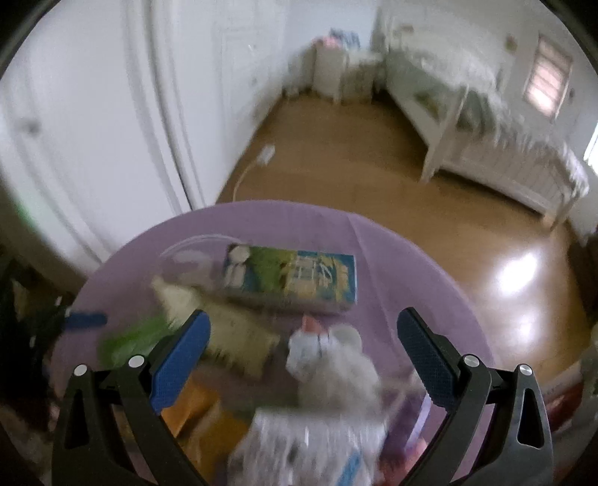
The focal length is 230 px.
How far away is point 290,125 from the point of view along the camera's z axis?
5.351ft

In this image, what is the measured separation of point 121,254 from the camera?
23.0 centimetres

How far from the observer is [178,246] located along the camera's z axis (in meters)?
0.24

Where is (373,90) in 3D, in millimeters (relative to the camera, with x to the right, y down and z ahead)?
(845, -1840, 2113)

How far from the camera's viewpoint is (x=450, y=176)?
4.646 feet

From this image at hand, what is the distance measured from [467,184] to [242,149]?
163.1cm

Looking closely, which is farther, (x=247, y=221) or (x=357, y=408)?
(x=247, y=221)

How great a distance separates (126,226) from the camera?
0.45 meters

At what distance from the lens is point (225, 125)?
885 millimetres

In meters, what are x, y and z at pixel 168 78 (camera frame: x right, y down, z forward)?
(-0.330, -0.431, 0.392)

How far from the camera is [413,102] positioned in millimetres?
1411

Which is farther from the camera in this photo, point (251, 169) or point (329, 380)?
point (251, 169)

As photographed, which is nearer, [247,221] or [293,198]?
[247,221]

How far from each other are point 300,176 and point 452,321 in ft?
3.79

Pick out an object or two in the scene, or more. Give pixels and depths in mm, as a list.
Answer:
- white crumpled wad (329, 359): 160 mm
- white printed bag (310, 445): 110 mm

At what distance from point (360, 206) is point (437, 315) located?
98.2cm

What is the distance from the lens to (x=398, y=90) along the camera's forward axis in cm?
167.7

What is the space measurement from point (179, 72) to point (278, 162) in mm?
914
